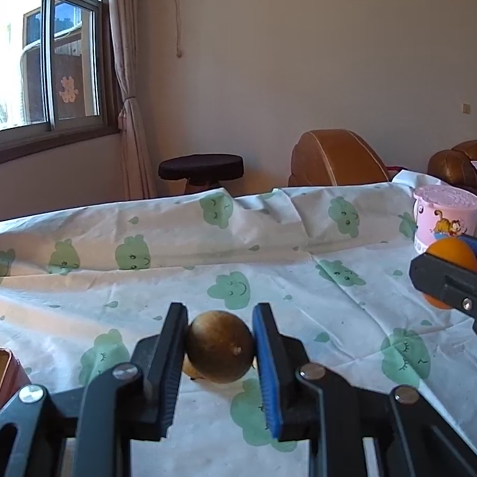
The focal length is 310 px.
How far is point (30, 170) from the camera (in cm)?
134.3
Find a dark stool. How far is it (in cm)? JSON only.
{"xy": [201, 168], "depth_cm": 199.3}
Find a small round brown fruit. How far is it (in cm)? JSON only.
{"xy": [221, 345], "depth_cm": 10.0}
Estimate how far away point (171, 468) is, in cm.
14.0
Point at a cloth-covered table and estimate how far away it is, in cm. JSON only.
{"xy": [125, 293], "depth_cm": 31.8}
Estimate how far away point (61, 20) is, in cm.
151.6
